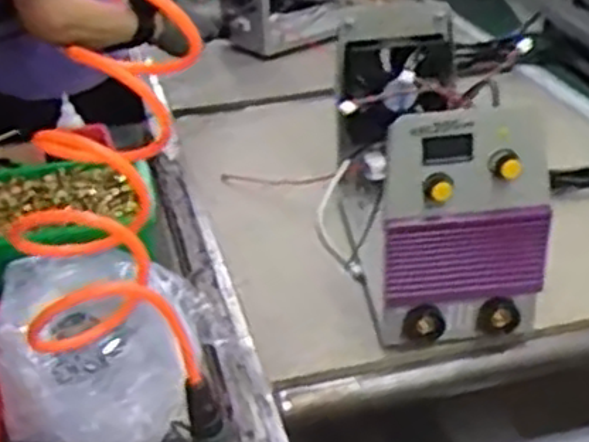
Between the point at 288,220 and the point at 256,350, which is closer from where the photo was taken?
the point at 256,350

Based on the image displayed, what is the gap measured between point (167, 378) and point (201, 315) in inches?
3.69

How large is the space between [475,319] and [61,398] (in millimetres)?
405

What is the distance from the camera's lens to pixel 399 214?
78.7cm

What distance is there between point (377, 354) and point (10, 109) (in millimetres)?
869

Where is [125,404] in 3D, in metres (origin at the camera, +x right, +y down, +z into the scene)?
(-0.144, 0.156, 0.737)

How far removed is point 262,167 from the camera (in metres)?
1.239

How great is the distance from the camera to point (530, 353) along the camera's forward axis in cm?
91.0

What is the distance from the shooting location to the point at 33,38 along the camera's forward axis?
1396 mm

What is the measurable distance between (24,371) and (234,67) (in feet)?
3.447

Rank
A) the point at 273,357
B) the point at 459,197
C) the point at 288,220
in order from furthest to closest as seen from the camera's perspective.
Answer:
the point at 288,220 > the point at 273,357 > the point at 459,197

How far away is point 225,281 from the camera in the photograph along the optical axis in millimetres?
997

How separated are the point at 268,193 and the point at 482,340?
1.271 feet

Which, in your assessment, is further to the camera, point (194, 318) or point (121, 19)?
point (121, 19)

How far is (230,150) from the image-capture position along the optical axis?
4.262 feet

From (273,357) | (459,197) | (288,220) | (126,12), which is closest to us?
(459,197)

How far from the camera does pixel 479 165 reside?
78.1cm

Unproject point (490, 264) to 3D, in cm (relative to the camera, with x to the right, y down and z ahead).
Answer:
(18.2, 4.0, 82.2)

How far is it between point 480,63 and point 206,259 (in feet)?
2.264

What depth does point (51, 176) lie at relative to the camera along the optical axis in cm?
104.1

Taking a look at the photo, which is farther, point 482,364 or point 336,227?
point 336,227

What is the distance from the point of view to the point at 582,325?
908mm

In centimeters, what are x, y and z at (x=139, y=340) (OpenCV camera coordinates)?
(-14.6, 11.2, 81.9)
